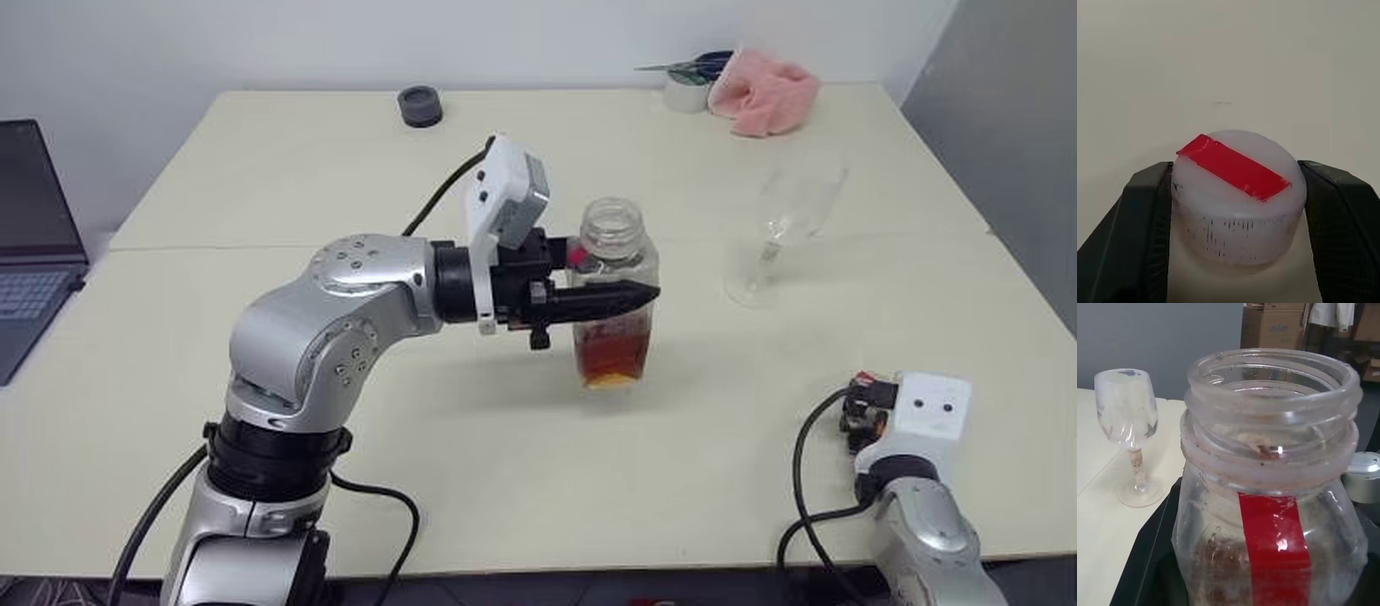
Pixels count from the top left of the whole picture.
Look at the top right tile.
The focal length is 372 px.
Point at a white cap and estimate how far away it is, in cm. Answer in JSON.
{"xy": [1235, 196], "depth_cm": 8.6}
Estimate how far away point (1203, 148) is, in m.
0.096
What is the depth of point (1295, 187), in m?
0.088
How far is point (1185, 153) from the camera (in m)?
0.095
